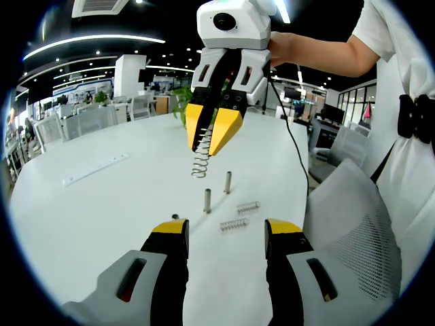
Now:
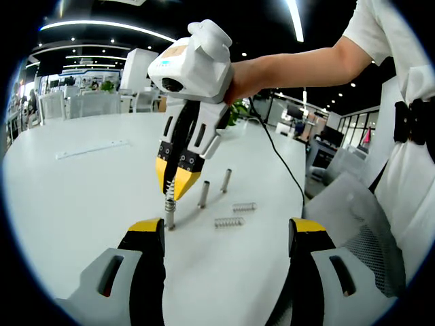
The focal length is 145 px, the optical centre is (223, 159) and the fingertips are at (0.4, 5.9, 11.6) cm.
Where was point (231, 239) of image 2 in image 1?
[236, 241]
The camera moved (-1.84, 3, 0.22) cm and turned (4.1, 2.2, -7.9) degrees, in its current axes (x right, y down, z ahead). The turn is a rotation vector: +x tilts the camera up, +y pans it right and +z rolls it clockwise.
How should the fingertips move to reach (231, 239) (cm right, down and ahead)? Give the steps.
Match in image 1: (236, 241)
Lens distortion: too large to triangulate
Depth: about 21.9 cm
Right of the camera: about 1.3 cm
Down from the camera: about 13.7 cm
Offset = (right, down, depth) - fingertips = (1.3, 13.7, 21.9) - (0.4, 5.9, 11.6) = (0.9, 7.8, 10.3) cm
If I closed now, would that point be between the fingertips? no
